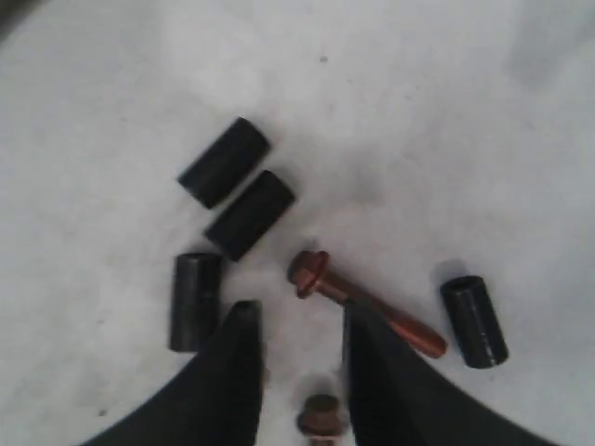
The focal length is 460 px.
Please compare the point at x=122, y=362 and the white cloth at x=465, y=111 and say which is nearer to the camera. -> the point at x=122, y=362
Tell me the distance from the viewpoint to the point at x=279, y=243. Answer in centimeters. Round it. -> approx. 18 cm
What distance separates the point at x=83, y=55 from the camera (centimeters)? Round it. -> approx. 16 cm
